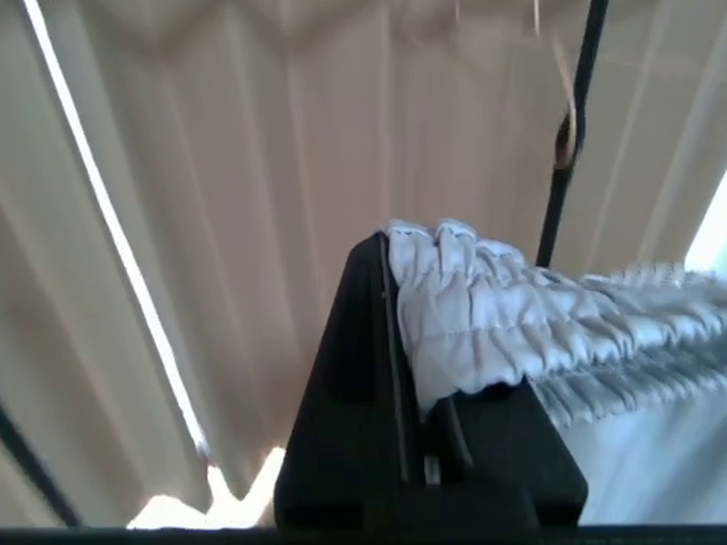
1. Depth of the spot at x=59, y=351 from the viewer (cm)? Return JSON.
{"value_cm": 74.3}
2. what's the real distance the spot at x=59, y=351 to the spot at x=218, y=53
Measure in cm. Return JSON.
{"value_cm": 50.4}
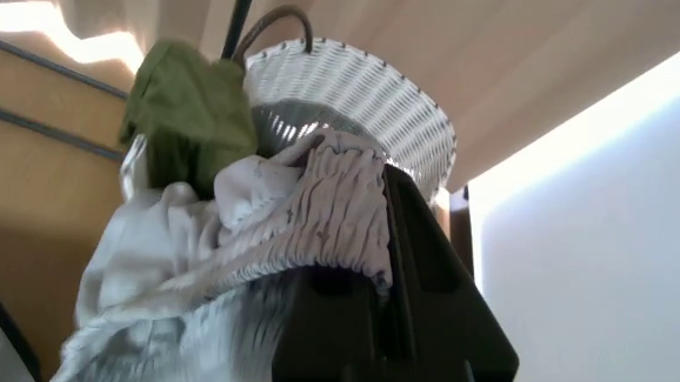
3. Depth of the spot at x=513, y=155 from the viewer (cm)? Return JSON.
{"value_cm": 104.1}
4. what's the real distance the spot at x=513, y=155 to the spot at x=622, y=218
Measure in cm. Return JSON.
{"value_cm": 33.5}
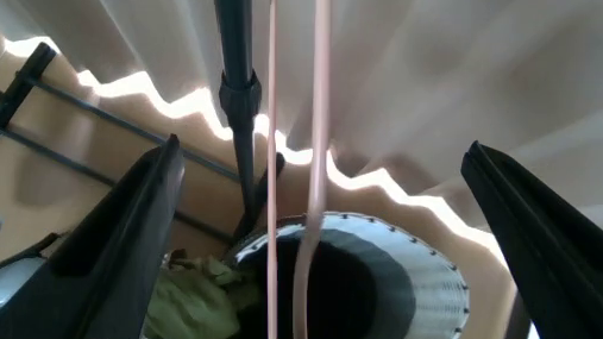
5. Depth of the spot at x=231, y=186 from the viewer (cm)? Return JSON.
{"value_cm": 102.9}
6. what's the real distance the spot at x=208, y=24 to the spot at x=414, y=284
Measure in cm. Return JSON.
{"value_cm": 60.3}
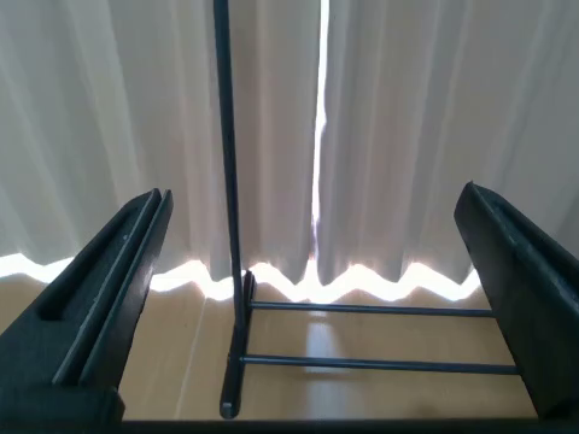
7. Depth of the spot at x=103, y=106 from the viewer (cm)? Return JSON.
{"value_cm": 85.2}
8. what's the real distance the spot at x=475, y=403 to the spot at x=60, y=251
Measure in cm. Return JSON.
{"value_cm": 109.0}
